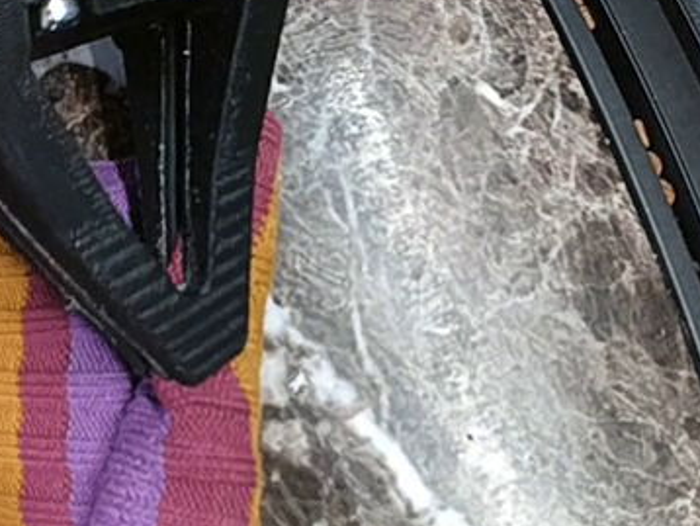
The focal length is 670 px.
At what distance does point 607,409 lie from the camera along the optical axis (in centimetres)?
14.2

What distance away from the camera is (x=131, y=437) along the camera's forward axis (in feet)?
0.354

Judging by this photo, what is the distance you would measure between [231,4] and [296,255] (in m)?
0.055

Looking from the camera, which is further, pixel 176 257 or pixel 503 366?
pixel 503 366

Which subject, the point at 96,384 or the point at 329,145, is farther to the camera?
the point at 329,145

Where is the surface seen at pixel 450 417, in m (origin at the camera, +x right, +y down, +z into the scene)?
(0.021, 0.032, 0.136)

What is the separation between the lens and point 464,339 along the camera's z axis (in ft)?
0.458

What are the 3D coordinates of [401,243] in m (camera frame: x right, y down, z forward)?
(0.011, -0.004, 0.142)

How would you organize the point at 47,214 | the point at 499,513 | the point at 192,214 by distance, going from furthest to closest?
the point at 499,513, the point at 192,214, the point at 47,214

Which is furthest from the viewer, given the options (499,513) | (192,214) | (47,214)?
(499,513)

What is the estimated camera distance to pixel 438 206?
0.145 metres

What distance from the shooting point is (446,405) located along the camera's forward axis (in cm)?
13.6

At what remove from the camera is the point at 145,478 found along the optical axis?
0.103m

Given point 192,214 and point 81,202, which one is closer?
point 81,202

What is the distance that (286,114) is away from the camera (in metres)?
0.144

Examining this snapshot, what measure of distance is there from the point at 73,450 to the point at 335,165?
0.258ft

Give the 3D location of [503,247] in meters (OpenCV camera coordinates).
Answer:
(0.034, -0.003, 0.146)

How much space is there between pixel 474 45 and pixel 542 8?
25 mm

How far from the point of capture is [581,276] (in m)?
0.148

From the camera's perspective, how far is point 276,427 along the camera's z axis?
0.129 meters

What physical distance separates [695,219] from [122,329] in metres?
0.140

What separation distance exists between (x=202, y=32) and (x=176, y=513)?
0.078 m
